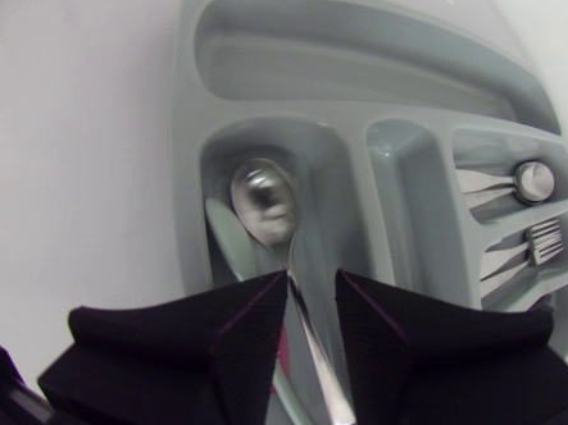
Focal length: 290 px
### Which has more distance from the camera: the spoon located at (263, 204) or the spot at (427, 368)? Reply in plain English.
Of the spot at (427, 368) and the spoon located at (263, 204), the camera is farther from the spoon located at (263, 204).

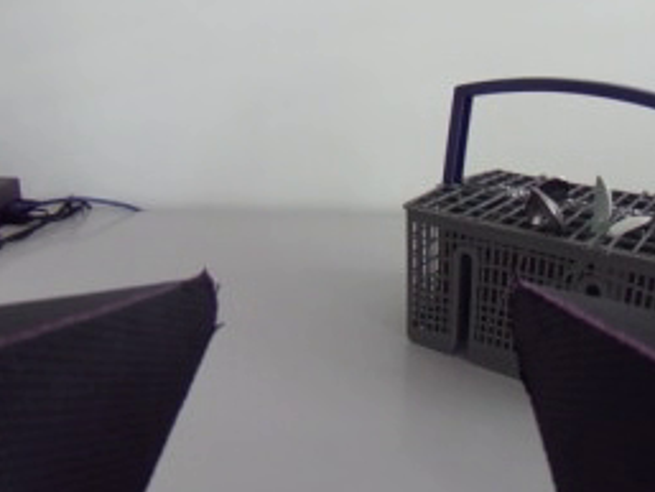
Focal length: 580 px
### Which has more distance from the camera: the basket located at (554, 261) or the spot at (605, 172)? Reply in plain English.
Of the spot at (605, 172) and the basket located at (554, 261), the camera is farther from the spot at (605, 172).

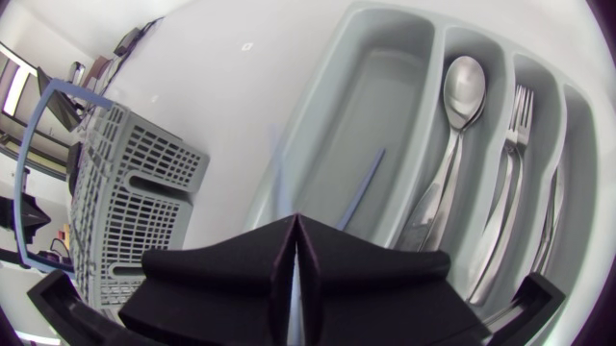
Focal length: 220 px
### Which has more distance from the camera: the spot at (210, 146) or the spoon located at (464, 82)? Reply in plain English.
Of the spoon located at (464, 82) and the spot at (210, 146), the camera is farther from the spot at (210, 146).

